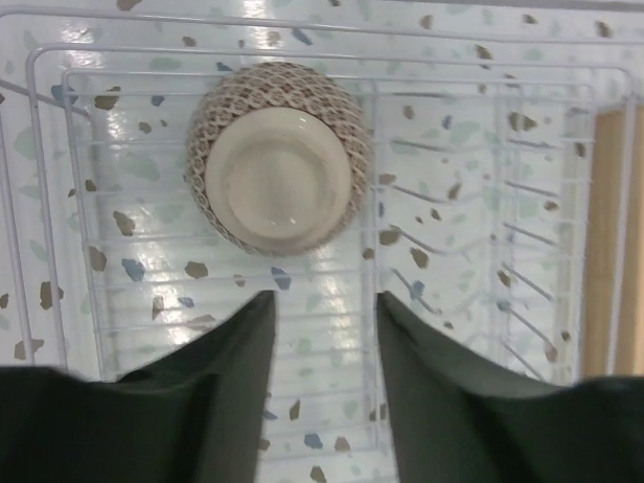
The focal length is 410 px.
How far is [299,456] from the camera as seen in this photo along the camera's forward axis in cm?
32.5

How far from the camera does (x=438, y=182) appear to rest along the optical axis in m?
0.318

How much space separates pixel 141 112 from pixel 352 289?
0.634 ft

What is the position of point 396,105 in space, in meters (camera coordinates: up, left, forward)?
(0.101, -0.055, 0.305)

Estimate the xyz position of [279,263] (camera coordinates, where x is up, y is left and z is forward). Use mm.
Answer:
(-17, 31, 304)

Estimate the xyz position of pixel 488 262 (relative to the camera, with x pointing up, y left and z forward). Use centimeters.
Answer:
(-1.8, -13.6, 33.4)

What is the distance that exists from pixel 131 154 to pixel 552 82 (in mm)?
323

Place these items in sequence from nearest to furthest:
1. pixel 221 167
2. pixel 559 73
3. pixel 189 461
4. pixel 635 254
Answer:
pixel 189 461
pixel 221 167
pixel 635 254
pixel 559 73

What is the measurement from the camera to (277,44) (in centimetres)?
28.6

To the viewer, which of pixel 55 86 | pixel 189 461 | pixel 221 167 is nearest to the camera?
pixel 189 461

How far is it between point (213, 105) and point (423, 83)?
0.172 metres

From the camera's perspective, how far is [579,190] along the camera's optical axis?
339mm

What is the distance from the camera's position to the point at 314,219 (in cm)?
21.1

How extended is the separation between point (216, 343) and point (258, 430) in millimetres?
42

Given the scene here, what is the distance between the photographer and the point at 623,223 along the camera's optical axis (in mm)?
302

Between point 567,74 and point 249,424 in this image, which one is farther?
point 567,74

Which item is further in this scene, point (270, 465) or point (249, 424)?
point (270, 465)

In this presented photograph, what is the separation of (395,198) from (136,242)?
18.9cm

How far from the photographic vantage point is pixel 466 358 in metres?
0.086

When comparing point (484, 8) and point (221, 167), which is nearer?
point (221, 167)

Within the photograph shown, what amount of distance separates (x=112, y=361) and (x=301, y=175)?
20.2 cm

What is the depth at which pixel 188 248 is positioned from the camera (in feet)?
0.956

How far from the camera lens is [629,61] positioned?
0.335 m
